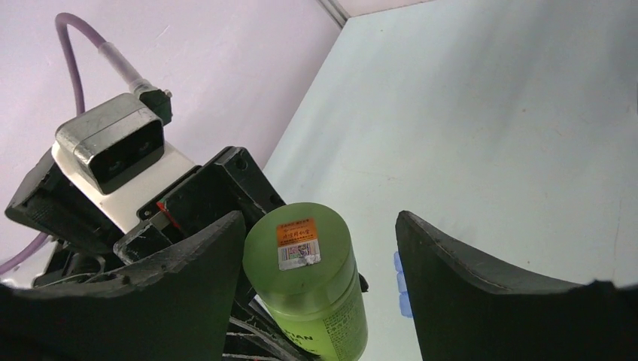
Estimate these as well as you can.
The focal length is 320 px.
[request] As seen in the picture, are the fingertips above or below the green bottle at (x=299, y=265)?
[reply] The fingertips appear above the green bottle at (x=299, y=265) in the picture.
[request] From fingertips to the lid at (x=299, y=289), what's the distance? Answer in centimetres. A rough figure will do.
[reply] Close to 3 cm.
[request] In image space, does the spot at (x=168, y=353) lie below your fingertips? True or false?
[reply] True.
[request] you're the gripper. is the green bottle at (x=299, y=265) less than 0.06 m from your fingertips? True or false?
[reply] True
